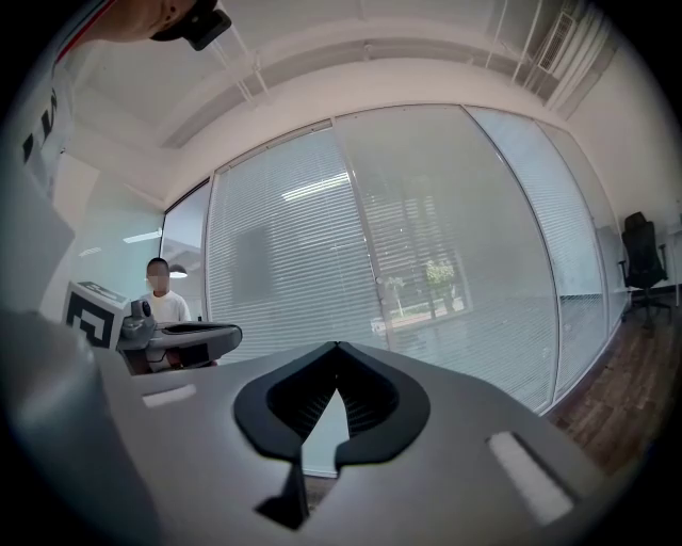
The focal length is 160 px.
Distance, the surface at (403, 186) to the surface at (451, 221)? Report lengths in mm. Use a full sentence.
The surface at (403, 186) and the surface at (451, 221) are 249 millimeters apart.
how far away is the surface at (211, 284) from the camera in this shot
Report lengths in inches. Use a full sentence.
Seen from the camera, the surface at (211, 284) lies at a depth of 28.9 inches.
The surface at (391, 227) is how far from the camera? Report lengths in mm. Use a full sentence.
The distance between the lens and the surface at (391, 227) is 612 millimeters.
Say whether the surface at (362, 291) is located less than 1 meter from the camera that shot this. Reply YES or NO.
YES.
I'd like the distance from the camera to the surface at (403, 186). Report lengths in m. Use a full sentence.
The range from the camera to the surface at (403, 186) is 0.621 meters.
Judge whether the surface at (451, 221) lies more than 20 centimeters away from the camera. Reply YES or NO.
YES.
